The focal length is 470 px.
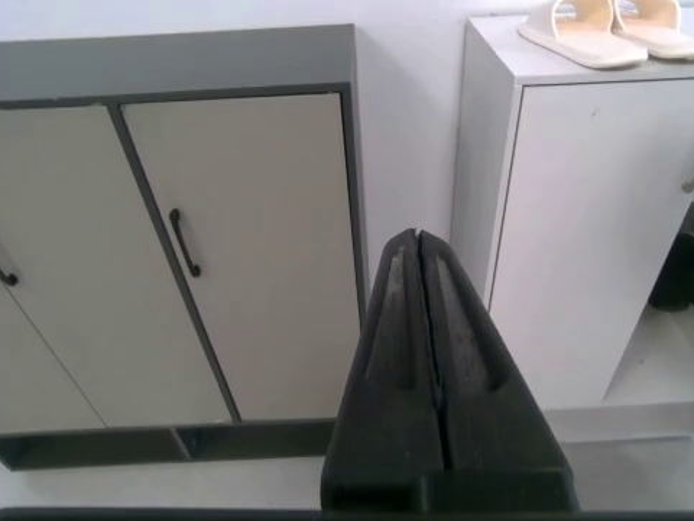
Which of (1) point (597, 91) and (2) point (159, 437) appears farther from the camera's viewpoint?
(2) point (159, 437)

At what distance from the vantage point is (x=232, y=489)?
0.903 meters

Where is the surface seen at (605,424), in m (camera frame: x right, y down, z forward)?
(0.520, 0.331, 0.907)

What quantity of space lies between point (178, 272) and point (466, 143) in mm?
467

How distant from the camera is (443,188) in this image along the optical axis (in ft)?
2.815

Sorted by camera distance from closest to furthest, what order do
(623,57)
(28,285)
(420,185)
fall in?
(623,57) < (28,285) < (420,185)

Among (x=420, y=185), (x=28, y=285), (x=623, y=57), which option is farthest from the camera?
(x=420, y=185)

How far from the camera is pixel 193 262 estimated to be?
0.644 meters

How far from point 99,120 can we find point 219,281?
0.794ft

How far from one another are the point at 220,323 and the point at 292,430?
1.185 ft

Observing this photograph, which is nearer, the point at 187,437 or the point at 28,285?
the point at 28,285

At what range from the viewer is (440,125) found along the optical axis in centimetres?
78.5

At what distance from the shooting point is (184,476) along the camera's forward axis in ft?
3.037

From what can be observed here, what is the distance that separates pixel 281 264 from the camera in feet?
2.108

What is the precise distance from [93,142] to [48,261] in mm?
199

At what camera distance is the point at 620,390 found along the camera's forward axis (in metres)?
0.845

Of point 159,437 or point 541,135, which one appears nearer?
point 541,135

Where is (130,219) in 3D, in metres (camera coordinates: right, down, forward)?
(-0.269, -0.051, 0.610)

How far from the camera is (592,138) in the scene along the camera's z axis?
1.725 ft

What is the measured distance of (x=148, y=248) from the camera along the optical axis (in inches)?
25.00

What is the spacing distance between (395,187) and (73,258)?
51.4cm

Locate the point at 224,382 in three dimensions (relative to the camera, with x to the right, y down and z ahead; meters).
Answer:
(-0.201, 0.203, 0.795)

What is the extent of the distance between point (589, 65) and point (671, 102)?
102 millimetres
